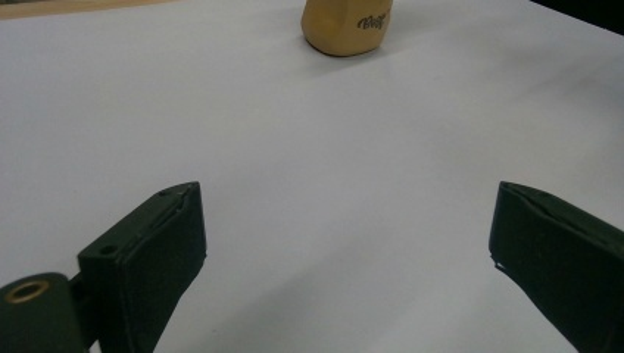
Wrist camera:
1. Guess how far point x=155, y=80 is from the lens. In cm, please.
24.5 cm
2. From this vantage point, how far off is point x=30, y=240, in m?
0.147 m
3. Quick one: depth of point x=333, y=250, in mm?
162 mm
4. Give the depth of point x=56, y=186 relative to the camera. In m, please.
0.169 m
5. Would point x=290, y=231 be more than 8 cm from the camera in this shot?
yes
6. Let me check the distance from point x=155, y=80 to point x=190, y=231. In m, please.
0.205 m
